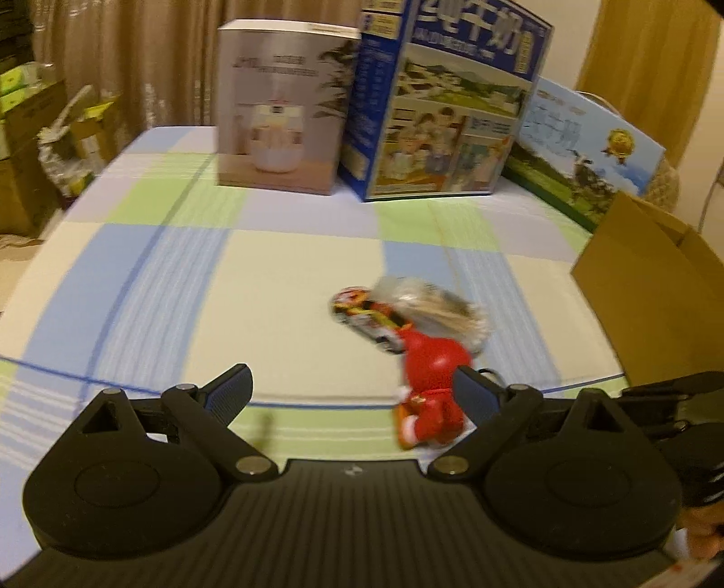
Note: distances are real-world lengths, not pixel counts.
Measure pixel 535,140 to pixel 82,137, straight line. 40.9 inches
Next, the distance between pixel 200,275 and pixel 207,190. 5.4 inches
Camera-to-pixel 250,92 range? 11.1 inches
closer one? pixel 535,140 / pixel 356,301 Pixel 356,301
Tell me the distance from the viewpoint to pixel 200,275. 10.1 inches
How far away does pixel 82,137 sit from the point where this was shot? 24.0 inches
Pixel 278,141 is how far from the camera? 12.7 inches
